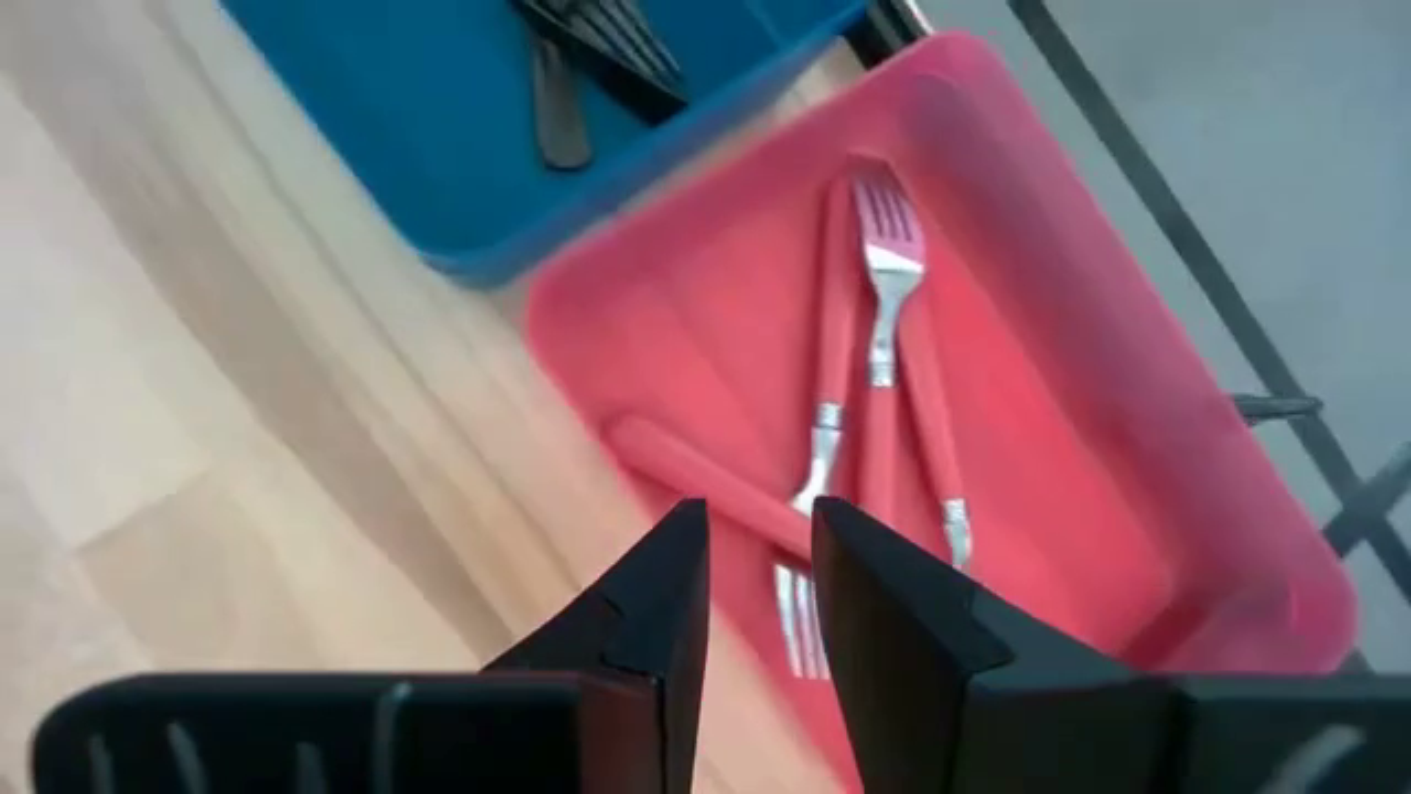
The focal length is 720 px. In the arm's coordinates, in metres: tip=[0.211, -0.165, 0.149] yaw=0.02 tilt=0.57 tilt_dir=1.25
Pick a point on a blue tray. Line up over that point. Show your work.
Blue tray: pixel (404, 69)
Spot straight below the gripper: (644, 524)
Gap right in the picture ≈ -0.094 m
Gap up in the picture ≈ 0.168 m
Picture right, in the arm's axes = (cos(yaw), sin(yaw)) = (cos(0.02), sin(0.02)) = (1.000, 0.020)
Picture up, in the arm's axes = (-sin(yaw), cos(yaw)) = (-0.020, 1.000)
Move = gap right * picture right + gap up * picture up = -0.094 * (1.000, 0.020) + 0.168 * (-0.020, 1.000) = (-0.097, 0.166) m
New position = tip + move = (0.211, -0.165) + (-0.097, 0.166) = (0.114, 0.001) m
Length of the move = sqrt((-0.097)^2 + 0.166^2) = 0.192 m
Lined up to begin with (within 0.02 m)? 0.192 >= 0.02, so no
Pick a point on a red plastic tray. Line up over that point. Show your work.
Red plastic tray: pixel (1149, 541)
Spot straight below the gripper: (644, 524)
Gap right in the picture ≈ 0.219 m
Gap up in the picture ≈ -0.007 m
Picture right, in the arm's axes = (cos(yaw), sin(yaw)) = (cos(0.02), sin(0.02)) = (1.000, 0.020)
Picture up, in the arm's axes = (-sin(yaw), cos(yaw)) = (-0.020, 1.000)
Move = gap right * picture right + gap up * picture up = 0.219 * (1.000, 0.020) + (-0.007) * (-0.020, 1.000) = (0.219, -0.003) m
New position = tip + move = (0.211, -0.165) + (0.219, -0.003) = (0.430, -0.168) m
Length of the move = sqrt(0.219^2 + (-0.003)^2) = 0.219 m
Lined up to begin with (within 0.02 m)? 0.219 >= 0.02, so no
